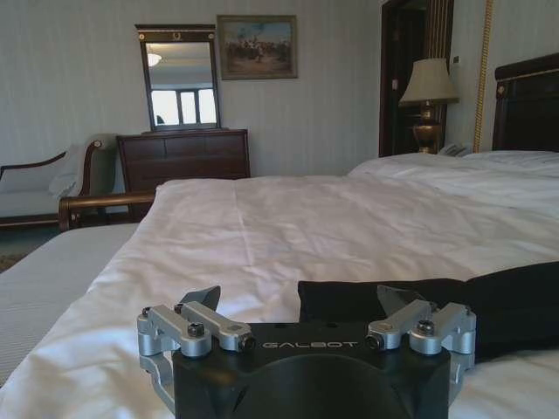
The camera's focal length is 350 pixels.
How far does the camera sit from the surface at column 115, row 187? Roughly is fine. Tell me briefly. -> Its depth is about 3.4 m.
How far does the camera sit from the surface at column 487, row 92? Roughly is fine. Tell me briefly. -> Its depth is about 2.4 m.
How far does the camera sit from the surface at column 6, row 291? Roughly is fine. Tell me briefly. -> Its depth is about 1.0 m.
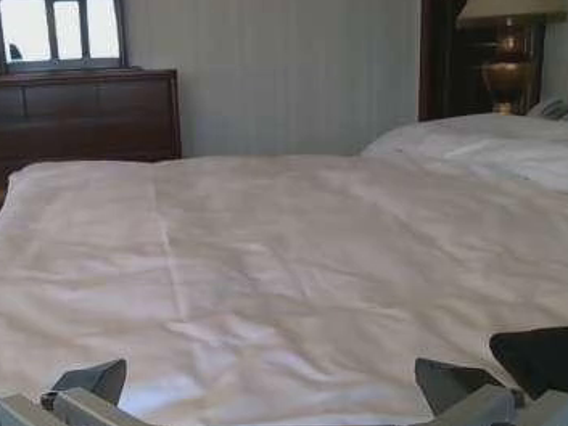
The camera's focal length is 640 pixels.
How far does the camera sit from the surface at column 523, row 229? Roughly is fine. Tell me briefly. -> Its depth is about 1.0 m.
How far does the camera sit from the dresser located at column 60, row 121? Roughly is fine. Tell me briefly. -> Its depth is about 3.1 m.
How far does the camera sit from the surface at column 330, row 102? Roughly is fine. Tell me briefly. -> Its depth is about 4.0 m.
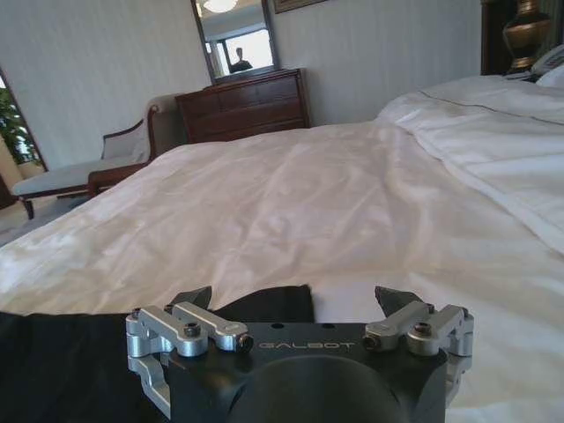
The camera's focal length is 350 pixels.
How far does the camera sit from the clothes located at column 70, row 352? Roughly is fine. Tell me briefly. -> Its depth is about 0.4 m.
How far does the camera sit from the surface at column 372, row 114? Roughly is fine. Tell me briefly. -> Its depth is about 3.4 m.
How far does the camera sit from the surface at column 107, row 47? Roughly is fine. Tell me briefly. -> Its depth is about 3.5 m.
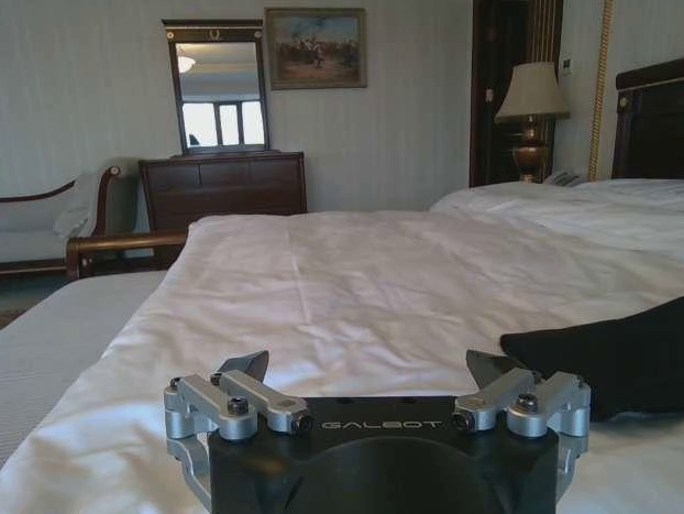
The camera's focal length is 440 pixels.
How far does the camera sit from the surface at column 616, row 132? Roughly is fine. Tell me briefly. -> Its depth is about 2.3 m.
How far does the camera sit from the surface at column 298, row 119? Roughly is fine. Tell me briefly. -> Its depth is about 3.6 m.
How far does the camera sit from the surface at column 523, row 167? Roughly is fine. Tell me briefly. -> Its depth is about 2.7 m.
